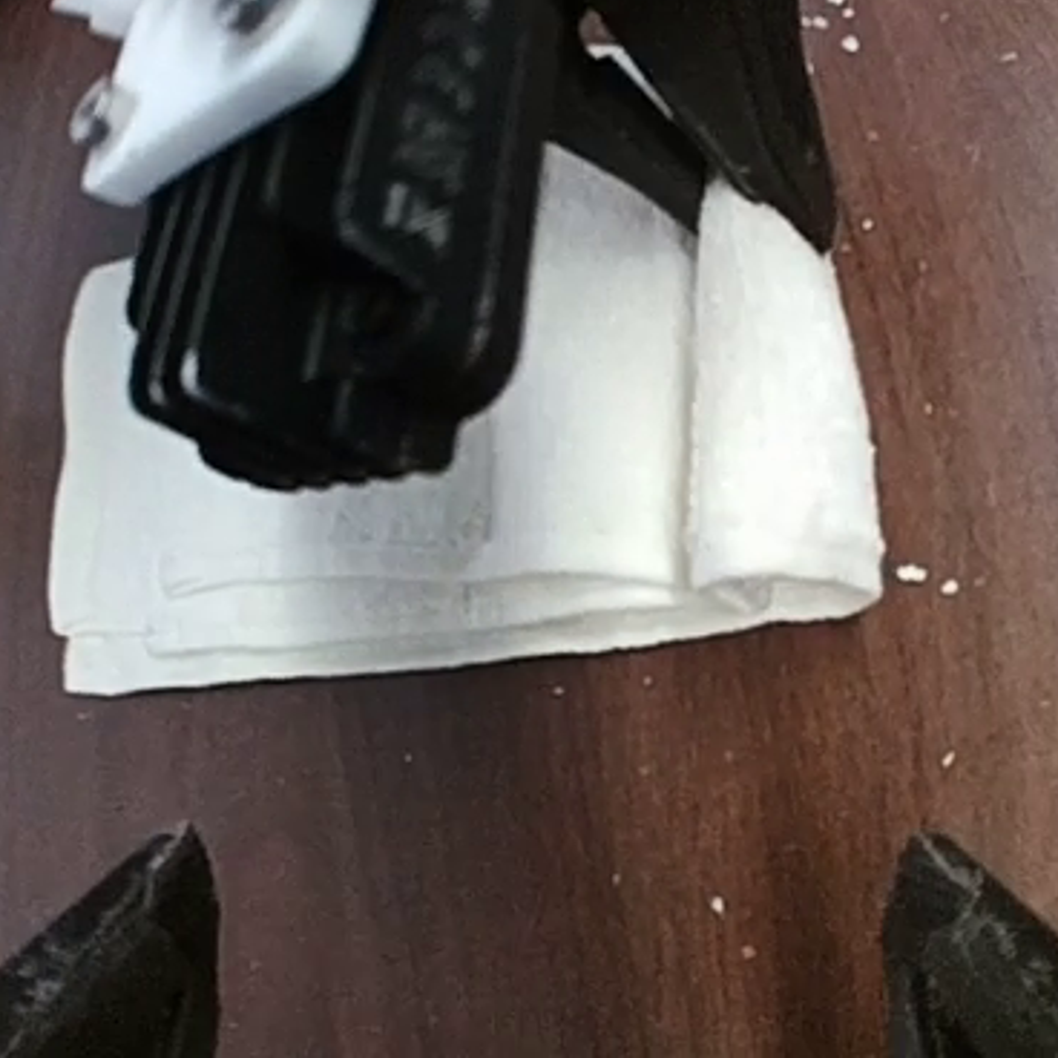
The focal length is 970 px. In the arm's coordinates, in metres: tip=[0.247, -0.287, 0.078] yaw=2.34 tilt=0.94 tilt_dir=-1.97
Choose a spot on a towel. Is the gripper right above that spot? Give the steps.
Towel: at (665, 481)
Where the gripper would land: (745, 855)
Error right in the picture: about -0.009 m
Error up in the picture: about 0.066 m
Picture right, in the arm's axes = (cos(yaw), sin(yaw)) = (cos(2.34), sin(2.34)) = (-0.696, 0.718)
Picture up, in the arm's axes = (-sin(yaw), cos(yaw)) = (-0.718, -0.696)
Move = error right * picture right + error up * picture up = -0.009 * (-0.696, 0.718) + 0.066 * (-0.718, -0.696) = (-0.041, -0.052) m
New position = tip + move = (0.247, -0.287) + (-0.041, -0.052) = (0.206, -0.339) m
Length of the move = sqrt((-0.041)^2 + (-0.052)^2) = 0.066 m
Lined up (within 0.02 m)? 0.066 >= 0.02, so no
